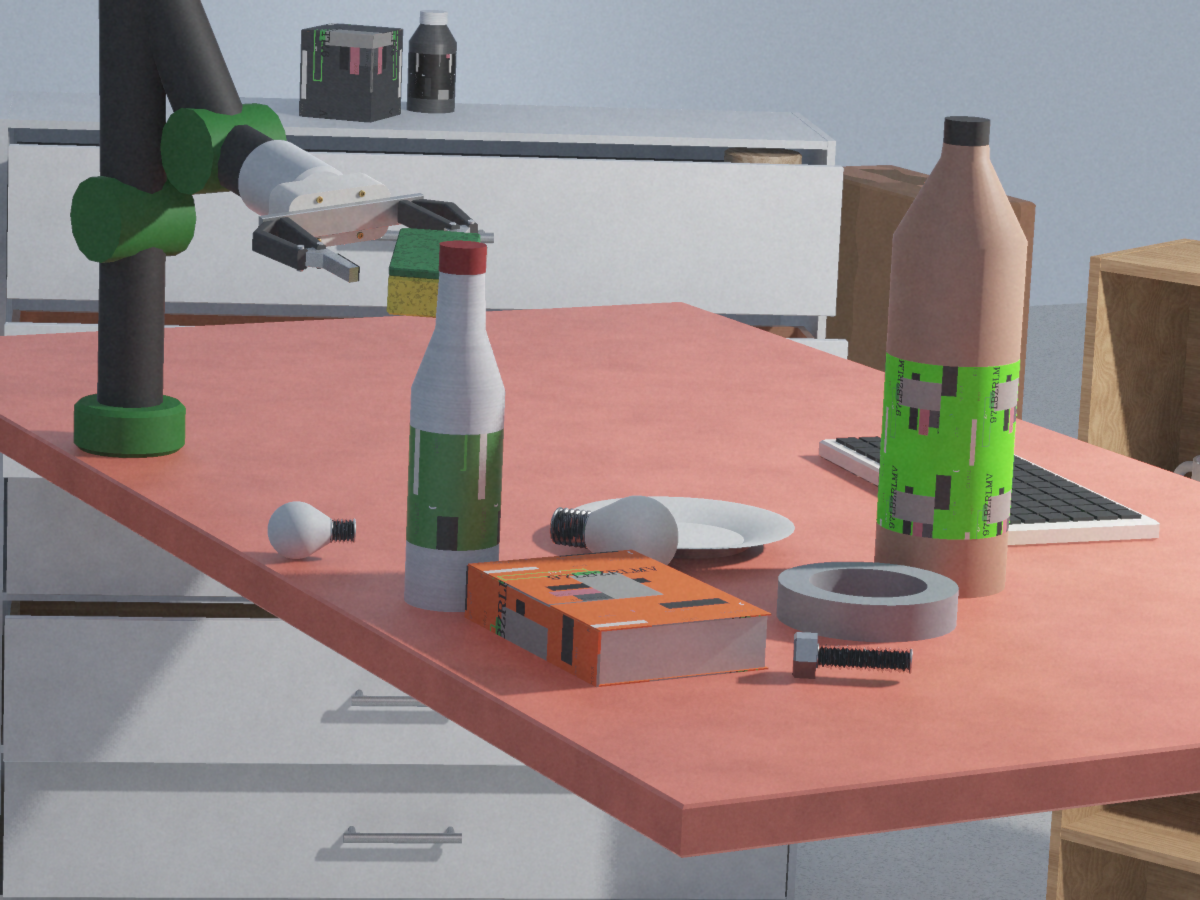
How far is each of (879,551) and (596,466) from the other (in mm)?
384

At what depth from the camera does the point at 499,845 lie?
13.937 feet

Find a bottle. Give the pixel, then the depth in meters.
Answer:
[952, 371], 2.556 meters

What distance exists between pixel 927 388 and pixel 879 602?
0.168 meters

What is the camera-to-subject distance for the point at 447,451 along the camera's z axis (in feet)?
8.125

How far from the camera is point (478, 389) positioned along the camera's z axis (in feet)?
8.115

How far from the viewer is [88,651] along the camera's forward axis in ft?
13.432

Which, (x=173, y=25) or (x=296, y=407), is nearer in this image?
(x=173, y=25)

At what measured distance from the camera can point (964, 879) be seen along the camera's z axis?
14.523 ft

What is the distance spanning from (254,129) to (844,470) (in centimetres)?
51.2

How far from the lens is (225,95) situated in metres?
2.862

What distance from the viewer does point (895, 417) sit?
8.477ft

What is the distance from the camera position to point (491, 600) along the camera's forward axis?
2.452 m

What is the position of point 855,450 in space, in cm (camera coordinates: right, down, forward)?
(19.2, 0.0, 296.9)

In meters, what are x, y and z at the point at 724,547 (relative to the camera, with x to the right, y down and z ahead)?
(0.083, 0.065, 2.641)

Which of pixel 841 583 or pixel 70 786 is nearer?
pixel 841 583

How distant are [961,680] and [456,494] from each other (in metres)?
0.342

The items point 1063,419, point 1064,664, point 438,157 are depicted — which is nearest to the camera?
point 1064,664
